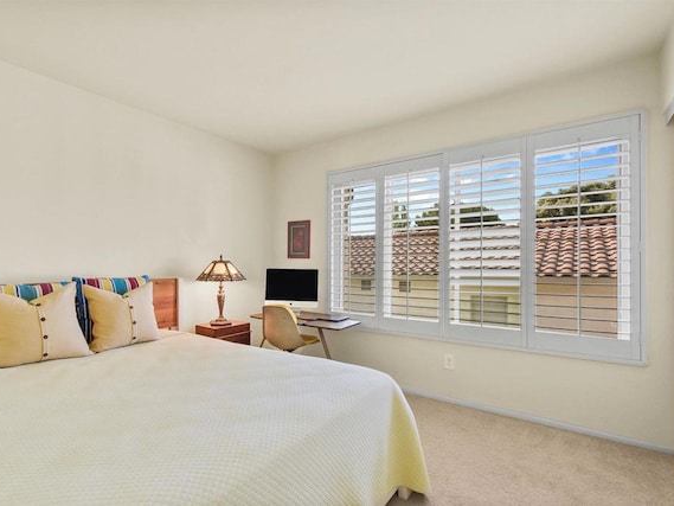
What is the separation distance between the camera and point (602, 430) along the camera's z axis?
2.49 meters

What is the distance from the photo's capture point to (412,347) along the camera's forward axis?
328 cm

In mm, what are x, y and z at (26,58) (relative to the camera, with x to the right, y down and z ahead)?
(-2015, -1260, 2247)

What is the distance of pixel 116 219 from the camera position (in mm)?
2846

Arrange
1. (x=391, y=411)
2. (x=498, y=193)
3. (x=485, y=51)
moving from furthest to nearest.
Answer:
(x=498, y=193)
(x=485, y=51)
(x=391, y=411)

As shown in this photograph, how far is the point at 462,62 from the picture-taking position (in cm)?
239

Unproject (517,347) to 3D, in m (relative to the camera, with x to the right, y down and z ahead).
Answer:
(1.36, 0.72, 2.78)

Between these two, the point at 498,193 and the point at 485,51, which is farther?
the point at 498,193

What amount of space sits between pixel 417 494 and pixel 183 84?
3045mm

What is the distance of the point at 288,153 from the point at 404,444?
3.37 metres

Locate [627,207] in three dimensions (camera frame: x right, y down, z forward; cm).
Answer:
(188, -29, 240)

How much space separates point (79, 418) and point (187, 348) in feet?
3.44

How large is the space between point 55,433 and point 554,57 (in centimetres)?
322

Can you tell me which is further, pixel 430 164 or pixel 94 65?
pixel 430 164

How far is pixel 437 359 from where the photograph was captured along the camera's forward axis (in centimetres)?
314

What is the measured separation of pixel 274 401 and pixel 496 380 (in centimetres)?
210

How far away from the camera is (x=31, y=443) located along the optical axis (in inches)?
43.1

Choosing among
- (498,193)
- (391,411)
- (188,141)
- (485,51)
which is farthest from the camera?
(188,141)

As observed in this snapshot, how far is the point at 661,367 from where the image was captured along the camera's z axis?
2316 mm

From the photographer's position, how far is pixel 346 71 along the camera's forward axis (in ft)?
8.14

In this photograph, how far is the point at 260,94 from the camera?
2795 millimetres

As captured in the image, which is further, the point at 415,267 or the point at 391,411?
the point at 415,267

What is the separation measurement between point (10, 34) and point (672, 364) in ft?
14.5
